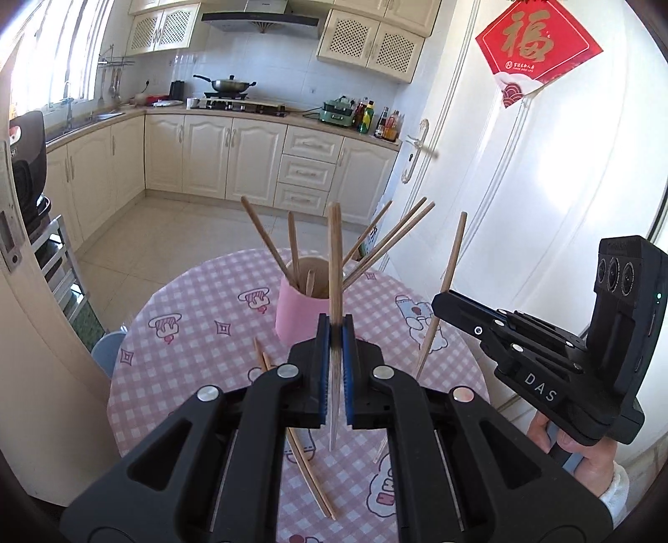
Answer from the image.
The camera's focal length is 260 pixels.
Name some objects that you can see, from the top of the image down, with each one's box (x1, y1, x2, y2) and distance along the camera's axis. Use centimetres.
- frying pan: [193, 75, 257, 93], 152.6 cm
- green electric cooker: [320, 96, 354, 128], 165.9 cm
- gas stove: [198, 97, 288, 117], 158.1 cm
- sauce bottle: [352, 97, 369, 130], 188.7 cm
- sauce bottle: [359, 101, 374, 134], 175.8 cm
- sauce bottle: [383, 110, 399, 143], 175.0 cm
- pink cup: [276, 257, 329, 347], 29.7 cm

